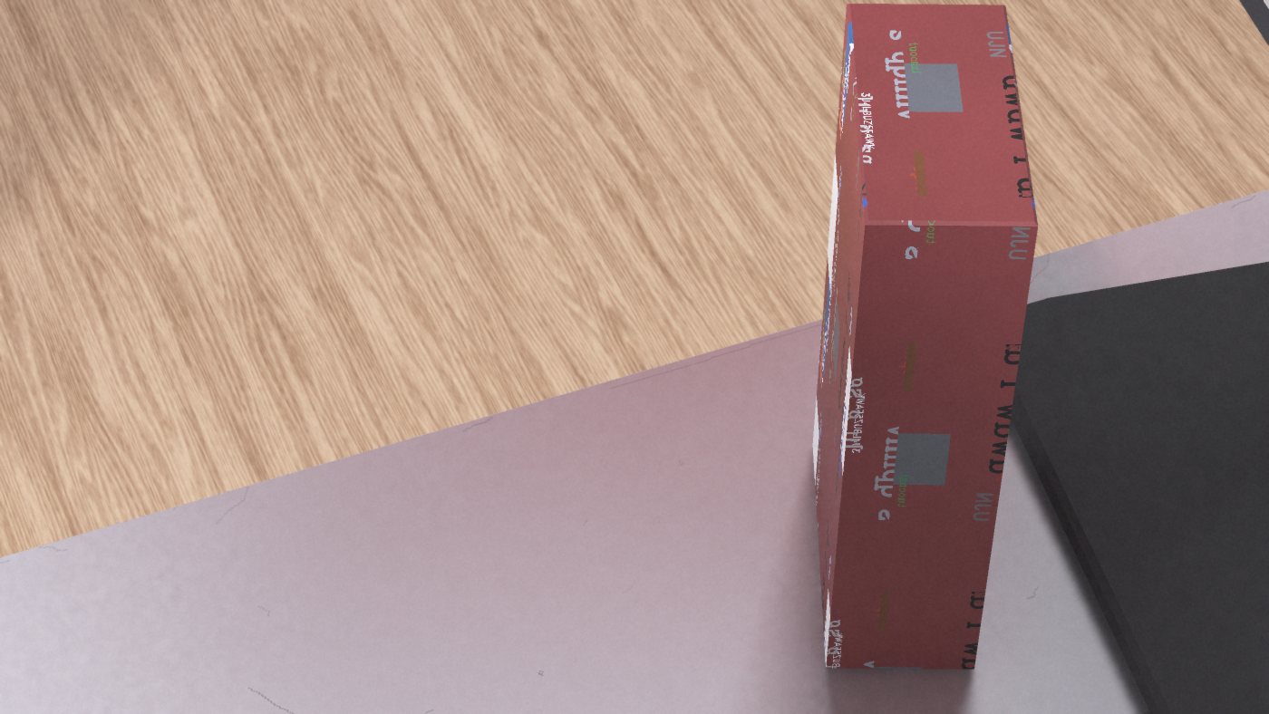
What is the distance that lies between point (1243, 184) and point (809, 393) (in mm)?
1205

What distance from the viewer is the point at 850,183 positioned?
0.726m

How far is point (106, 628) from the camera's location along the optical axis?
2.643ft

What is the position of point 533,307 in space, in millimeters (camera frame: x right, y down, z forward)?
(-67, -33, 1917)

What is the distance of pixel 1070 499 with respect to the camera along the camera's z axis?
83.1 cm

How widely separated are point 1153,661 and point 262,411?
3.688 ft

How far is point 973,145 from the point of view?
70.3cm

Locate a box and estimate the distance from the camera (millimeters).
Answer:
(919,331), 707 millimeters

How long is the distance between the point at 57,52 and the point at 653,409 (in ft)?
4.357

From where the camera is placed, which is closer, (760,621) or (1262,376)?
(760,621)

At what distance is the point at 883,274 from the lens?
2.278 ft

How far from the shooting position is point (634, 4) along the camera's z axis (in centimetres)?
215.2

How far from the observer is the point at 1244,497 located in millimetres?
832

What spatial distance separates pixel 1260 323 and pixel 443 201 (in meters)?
1.158

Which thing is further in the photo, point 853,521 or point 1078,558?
point 1078,558

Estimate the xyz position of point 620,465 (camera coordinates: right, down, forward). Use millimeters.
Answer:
(-4, 32, 852)

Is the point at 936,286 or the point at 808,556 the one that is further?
the point at 808,556

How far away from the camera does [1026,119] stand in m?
2.062
